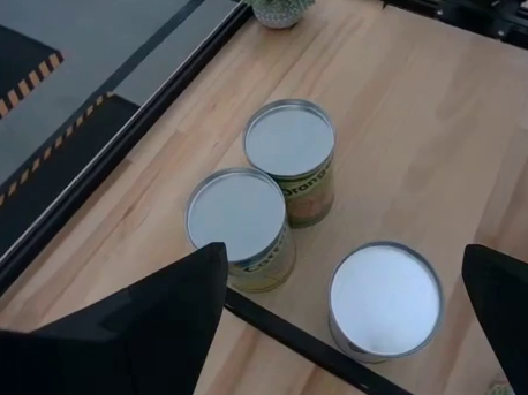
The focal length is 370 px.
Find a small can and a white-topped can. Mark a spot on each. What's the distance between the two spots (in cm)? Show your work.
Small can: pixel (235, 213), depth ~ 24.8 cm
White-topped can: pixel (386, 299), depth ~ 22.1 cm
Offset across the image ~ 10.8 cm
Depth offset = 24.8 - 22.1 = 2.7 cm
Total distance = sqrt(offset across the image**2 + depth offset**2) = sqrt(10.8**2 + 2.7**2) = 11.1 cm
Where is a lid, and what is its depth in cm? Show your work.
Pixel: (288, 134)
Edges: (244, 137), (333, 137)
Apparent size = 333 - 244 = 89 px
Actual size ~ 6.5 cm
Distance from the camera = focal length * actual size / apparent size = 370 * 6.5 / 89 = 27.0 cm
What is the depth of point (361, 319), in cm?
21.6
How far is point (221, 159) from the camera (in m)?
0.547
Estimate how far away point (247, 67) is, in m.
0.624
